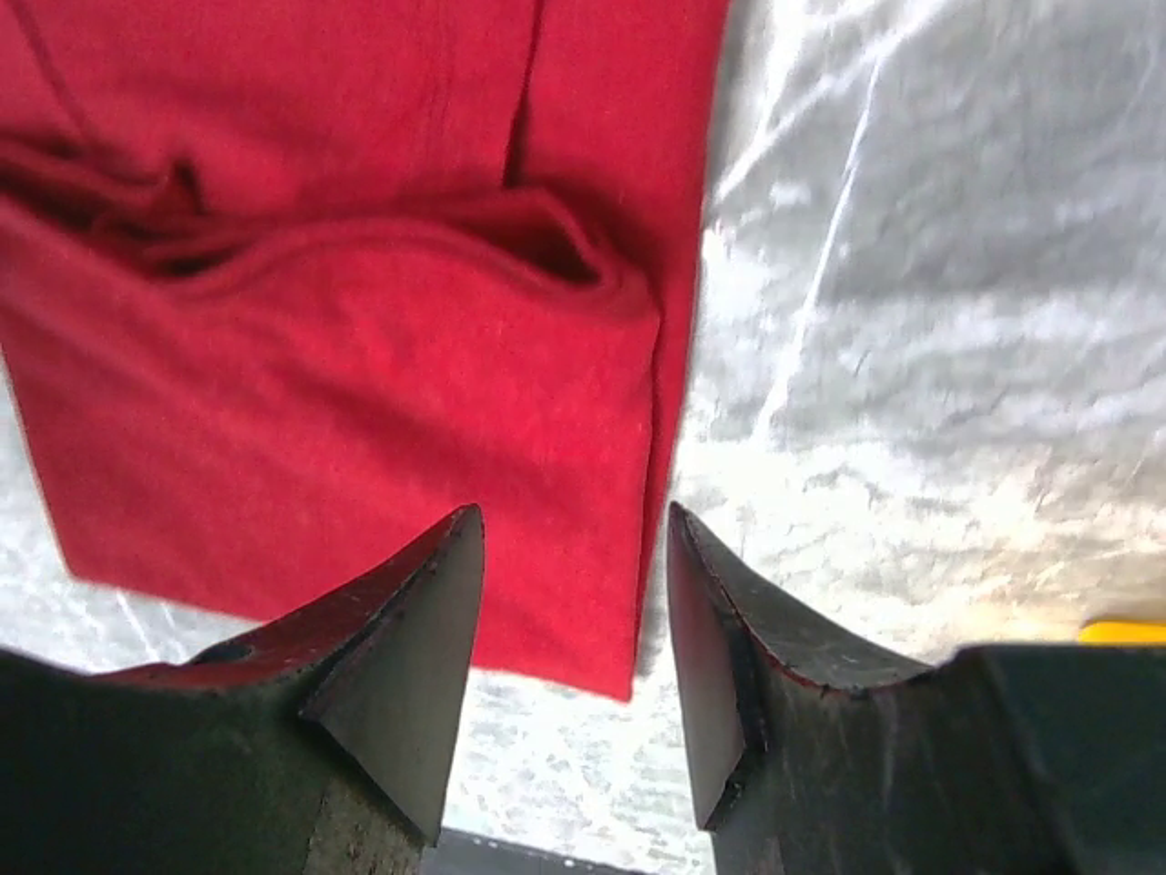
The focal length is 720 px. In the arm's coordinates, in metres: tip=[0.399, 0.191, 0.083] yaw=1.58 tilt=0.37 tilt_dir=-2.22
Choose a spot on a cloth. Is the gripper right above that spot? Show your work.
Cloth: pixel (350, 263)
Going straight down, the gripper lands at: (643, 379)
Gap right in the image ≈ -0.080 m
Gap up in the image ≈ 0.027 m
Image right, in the arm's axes = (cos(yaw), sin(yaw)) = (cos(1.58), sin(1.58)) = (-0.009, 1.000)
Image up, in the arm's axes = (-sin(yaw), cos(yaw)) = (-1.000, -0.009)
Move = gap right × image right + gap up × image up = -0.080 × (-0.009, 1.000) + 0.027 × (-1.000, -0.009) = (-0.026, -0.080) m
Goal = tip + move = (0.399, 0.191) + (-0.026, -0.080) = (0.373, 0.111) m
Distance to move = √((-0.026)² + (-0.080)²) = 0.084 m
Lined up (within 0.02 m)? 0.084 ≥ 0.02, so no
